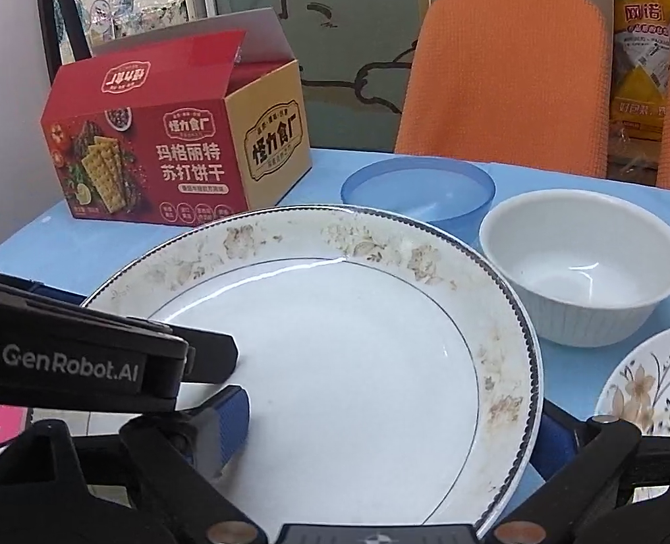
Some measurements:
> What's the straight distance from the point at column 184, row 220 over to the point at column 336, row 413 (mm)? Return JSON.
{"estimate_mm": 294}
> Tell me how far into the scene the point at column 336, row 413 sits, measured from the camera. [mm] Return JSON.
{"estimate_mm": 145}
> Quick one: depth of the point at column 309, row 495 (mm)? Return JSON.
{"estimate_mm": 126}
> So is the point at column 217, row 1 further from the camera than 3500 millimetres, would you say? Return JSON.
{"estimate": false}
